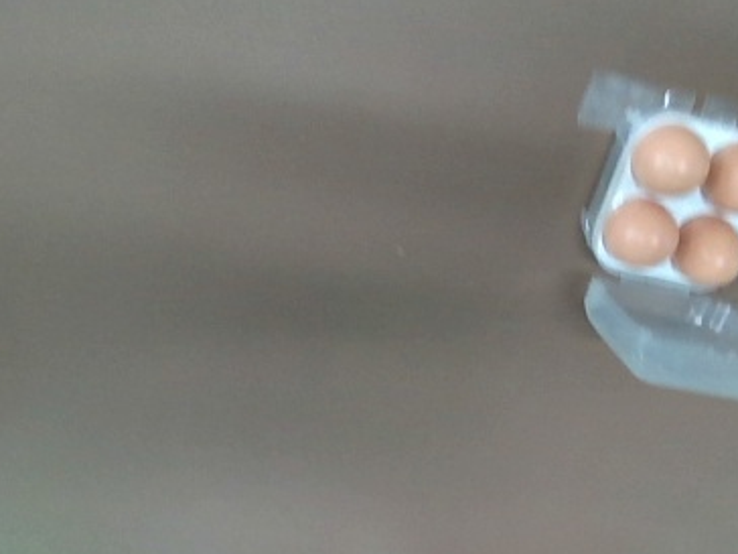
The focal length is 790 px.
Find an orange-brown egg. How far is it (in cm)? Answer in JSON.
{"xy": [670, 157], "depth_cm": 45.1}
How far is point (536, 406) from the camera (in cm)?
57.8
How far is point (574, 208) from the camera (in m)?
0.503
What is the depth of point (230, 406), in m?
0.548
